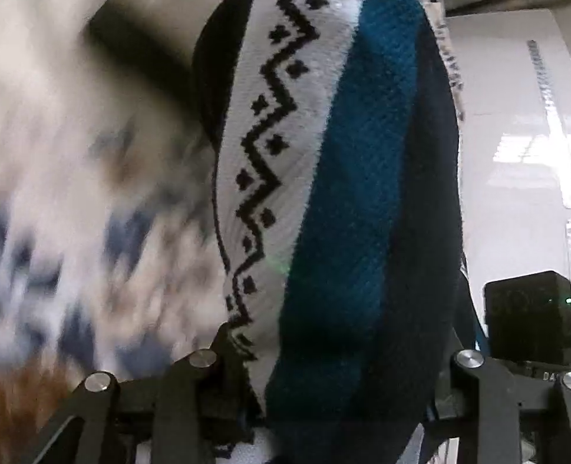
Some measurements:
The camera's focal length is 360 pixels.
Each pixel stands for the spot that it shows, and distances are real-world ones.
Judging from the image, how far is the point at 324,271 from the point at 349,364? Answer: About 2.2 centimeters.
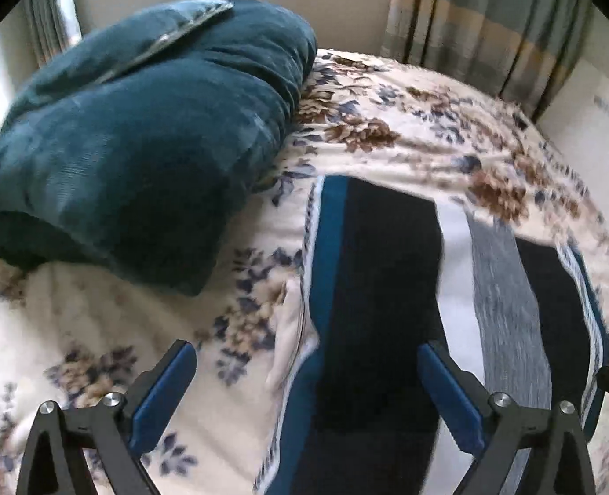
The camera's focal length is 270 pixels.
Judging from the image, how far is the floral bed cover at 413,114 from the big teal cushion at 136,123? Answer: About 53.4 centimeters.
